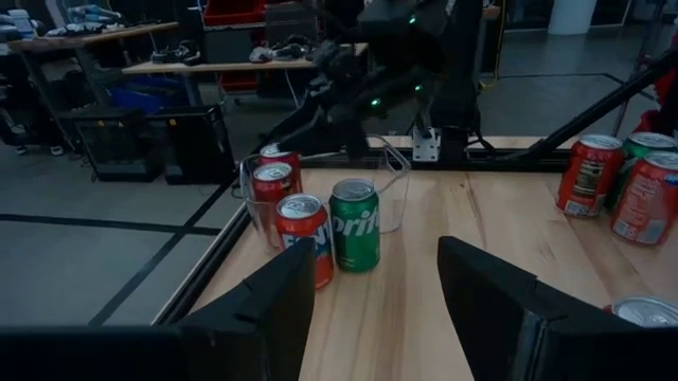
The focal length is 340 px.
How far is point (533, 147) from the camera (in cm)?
67.9
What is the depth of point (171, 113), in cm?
245.4
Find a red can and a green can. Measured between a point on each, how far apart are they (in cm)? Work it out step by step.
Red can: pixel (596, 157), depth ≈ 49.5 cm
Green can: pixel (354, 200), depth ≈ 42.0 cm
Difference in the image plane ≈ 36.2 cm
Depth difference = 49.5 - 42.0 = 7.5 cm
Straight-line distance = √(difference in the image plane² + depth difference²) = √(36.2² + 7.5²) = 37.0 cm
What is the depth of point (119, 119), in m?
2.54
